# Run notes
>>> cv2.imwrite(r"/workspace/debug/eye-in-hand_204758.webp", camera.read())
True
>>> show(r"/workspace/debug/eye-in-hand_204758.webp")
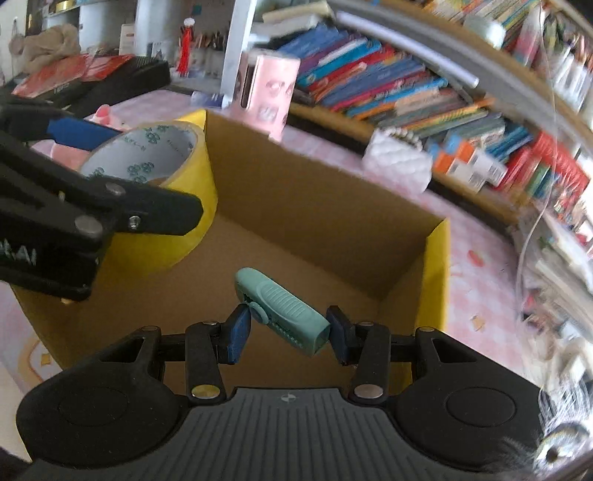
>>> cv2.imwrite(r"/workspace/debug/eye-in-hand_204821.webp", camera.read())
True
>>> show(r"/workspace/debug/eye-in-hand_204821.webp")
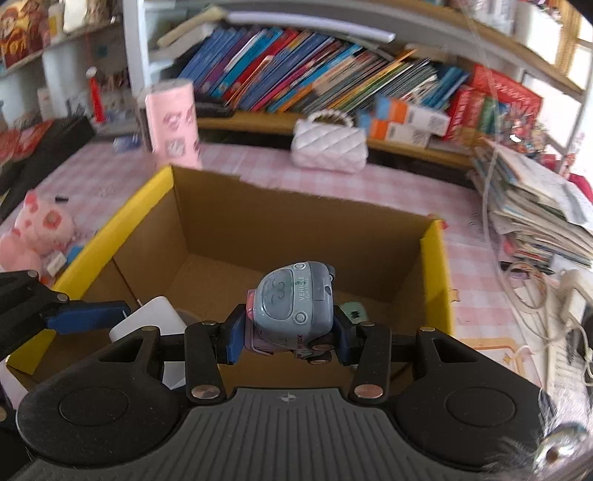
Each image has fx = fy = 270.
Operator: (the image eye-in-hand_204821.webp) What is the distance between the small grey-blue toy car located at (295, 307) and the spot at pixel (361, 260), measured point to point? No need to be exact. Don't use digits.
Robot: One hundred fifty-one millimetres.
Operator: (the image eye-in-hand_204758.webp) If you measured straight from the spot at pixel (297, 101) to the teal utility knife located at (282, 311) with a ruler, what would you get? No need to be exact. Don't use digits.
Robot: Five hundred thirty-one millimetres.
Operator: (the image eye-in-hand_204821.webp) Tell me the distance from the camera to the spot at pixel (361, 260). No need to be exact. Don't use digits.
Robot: Two hundred forty millimetres.
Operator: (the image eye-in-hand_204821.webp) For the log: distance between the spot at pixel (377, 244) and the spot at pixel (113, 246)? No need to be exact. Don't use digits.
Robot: Two hundred eleven millimetres.
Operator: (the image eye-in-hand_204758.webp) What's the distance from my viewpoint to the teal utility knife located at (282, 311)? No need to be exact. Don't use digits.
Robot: One hundred thirty millimetres.
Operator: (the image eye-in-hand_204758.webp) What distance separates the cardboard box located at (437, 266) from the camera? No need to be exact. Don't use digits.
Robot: One hundred sixty-two millimetres.
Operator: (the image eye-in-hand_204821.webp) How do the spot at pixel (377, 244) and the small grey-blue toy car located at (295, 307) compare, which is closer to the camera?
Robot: The small grey-blue toy car located at (295, 307).
